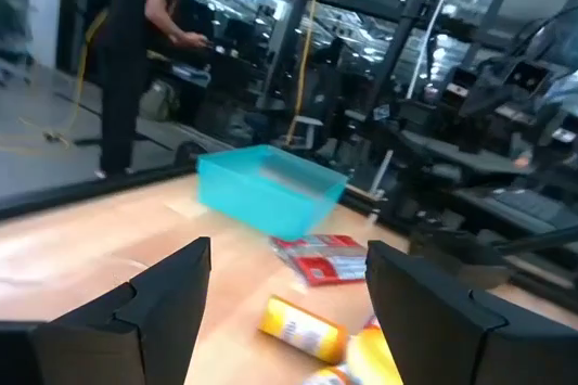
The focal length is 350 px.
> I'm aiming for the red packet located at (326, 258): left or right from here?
right
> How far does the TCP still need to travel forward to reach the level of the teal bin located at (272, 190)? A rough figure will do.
0.35 metres
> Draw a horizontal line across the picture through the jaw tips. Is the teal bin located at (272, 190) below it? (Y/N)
N
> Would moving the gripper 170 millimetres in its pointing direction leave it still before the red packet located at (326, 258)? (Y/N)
Y
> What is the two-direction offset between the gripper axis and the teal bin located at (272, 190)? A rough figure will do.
0.01 metres to the right, 0.10 metres down
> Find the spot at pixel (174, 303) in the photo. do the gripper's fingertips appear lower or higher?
higher
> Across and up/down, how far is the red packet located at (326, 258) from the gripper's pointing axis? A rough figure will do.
0.09 metres to the right, 0.19 metres down
